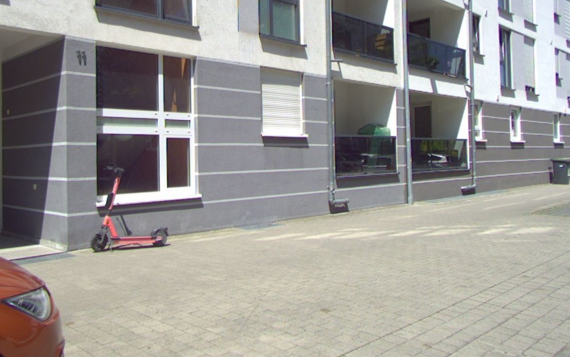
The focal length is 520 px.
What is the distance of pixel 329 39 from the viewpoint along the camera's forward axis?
1181cm

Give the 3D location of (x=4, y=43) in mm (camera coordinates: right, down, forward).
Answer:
(-4866, -2241, 8267)

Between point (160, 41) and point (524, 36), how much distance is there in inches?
710

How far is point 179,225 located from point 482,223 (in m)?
5.80

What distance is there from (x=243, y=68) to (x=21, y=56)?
403 centimetres

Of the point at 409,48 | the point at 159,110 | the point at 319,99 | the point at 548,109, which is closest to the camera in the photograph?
the point at 159,110

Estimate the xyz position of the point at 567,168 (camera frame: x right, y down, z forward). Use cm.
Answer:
(1155, -47, 2393)

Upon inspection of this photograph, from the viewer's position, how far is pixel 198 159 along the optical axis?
905 centimetres

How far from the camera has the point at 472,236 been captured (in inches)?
361

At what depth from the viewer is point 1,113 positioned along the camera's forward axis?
867cm

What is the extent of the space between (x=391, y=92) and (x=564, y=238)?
6.30 metres

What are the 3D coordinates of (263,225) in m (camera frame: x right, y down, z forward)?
(-0.44, 0.85, 10.02)

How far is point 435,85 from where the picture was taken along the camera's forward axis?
15994 millimetres

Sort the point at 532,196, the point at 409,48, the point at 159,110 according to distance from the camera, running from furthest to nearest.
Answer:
the point at 532,196 → the point at 409,48 → the point at 159,110

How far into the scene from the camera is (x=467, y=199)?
15.8 meters

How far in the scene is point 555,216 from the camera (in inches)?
480

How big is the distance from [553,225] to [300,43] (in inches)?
231

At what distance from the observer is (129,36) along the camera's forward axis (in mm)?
7826

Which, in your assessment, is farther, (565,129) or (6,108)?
(565,129)

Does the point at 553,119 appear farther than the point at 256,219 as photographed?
Yes

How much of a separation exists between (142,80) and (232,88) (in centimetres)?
207

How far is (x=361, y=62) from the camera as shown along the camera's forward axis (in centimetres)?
1304

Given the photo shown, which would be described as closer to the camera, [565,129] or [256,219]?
[256,219]
